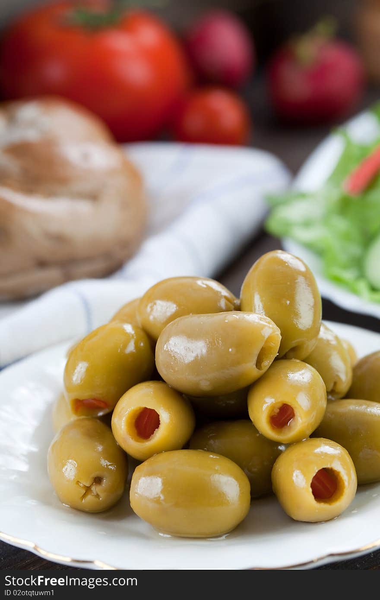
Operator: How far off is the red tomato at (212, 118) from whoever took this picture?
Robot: 43.5 centimetres
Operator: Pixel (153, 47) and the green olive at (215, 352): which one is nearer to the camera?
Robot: The green olive at (215, 352)
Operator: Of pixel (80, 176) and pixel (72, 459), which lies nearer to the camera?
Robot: Pixel (72, 459)
